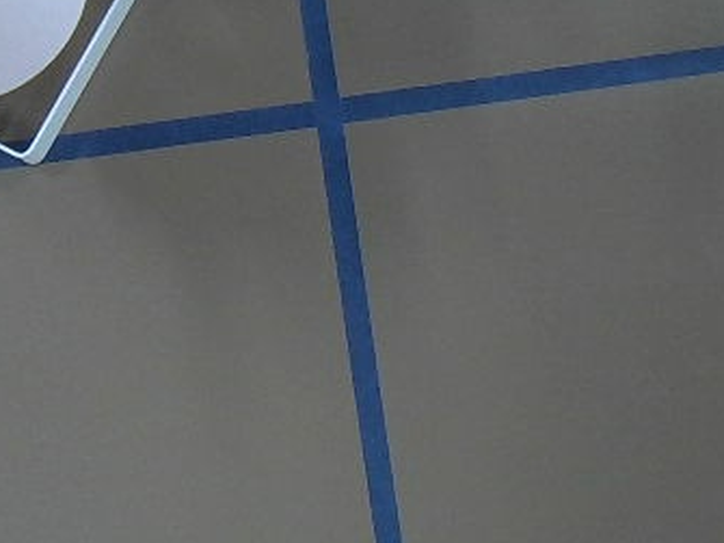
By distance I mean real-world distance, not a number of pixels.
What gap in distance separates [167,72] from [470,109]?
115 mm

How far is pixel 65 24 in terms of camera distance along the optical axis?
29.2 cm

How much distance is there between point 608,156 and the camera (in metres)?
0.384

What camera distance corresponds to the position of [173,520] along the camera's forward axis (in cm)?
37.2

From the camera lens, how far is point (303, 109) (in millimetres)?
385

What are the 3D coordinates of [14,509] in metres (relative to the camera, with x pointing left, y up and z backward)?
(0.129, -0.088, -0.372)

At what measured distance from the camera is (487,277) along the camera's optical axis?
14.97 inches

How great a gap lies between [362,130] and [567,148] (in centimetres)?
7.8

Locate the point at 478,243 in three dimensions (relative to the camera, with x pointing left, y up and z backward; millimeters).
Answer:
(-44, 11, -381)

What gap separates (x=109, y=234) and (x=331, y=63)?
105 millimetres

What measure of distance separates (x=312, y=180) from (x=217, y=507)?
5.03 inches

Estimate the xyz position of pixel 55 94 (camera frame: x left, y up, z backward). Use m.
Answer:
(0.114, 0.065, -0.382)

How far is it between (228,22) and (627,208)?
0.546 ft

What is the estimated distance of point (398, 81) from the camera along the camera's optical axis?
38.6cm

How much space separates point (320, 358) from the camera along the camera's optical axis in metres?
0.378

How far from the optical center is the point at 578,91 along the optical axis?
386 mm

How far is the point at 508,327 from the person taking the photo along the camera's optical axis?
1.243ft

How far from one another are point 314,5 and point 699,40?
147 millimetres
